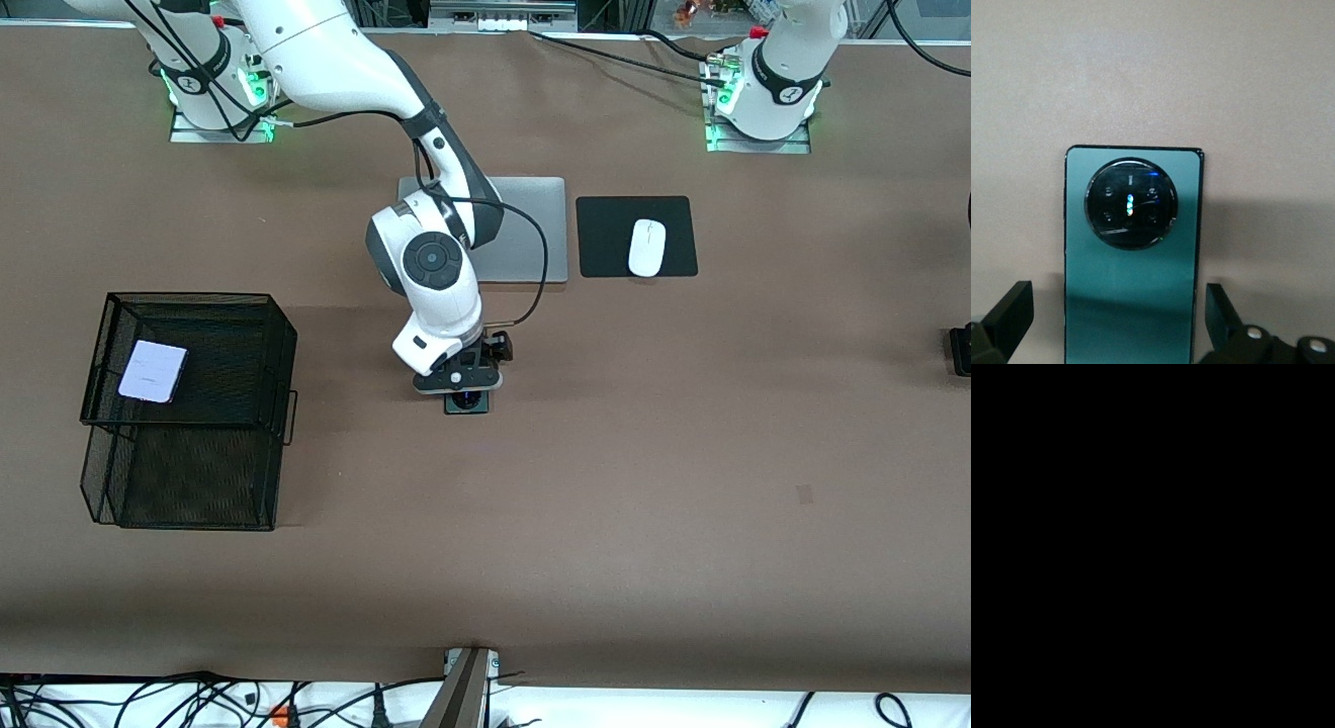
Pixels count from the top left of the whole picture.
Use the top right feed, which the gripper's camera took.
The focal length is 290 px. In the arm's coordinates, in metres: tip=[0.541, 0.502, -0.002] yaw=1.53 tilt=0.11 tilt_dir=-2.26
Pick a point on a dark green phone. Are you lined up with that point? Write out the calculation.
Dark green phone: pixel (1132, 258)
Spot straight below the gripper: (1121, 289)
Offset right in the picture: about 0.008 m
Offset up in the picture: about 0.020 m
Picture right, in the arm's axes = (cos(yaw), sin(yaw)) = (cos(1.53), sin(1.53)) = (0.041, 0.999)
Picture up, in the arm's axes = (-sin(yaw), cos(yaw)) = (-0.999, 0.041)
Move = offset right * picture right + offset up * picture up = 0.008 * (0.041, 0.999) + 0.020 * (-0.999, 0.041) = (-0.020, 0.009) m
Target = tip + move = (0.541, 0.502) + (-0.020, 0.009) = (0.521, 0.511) m
Length of the move = sqrt((-0.020)^2 + 0.009^2) = 0.022 m
Lined up (within 0.02 m)? 0.022 >= 0.02, so no
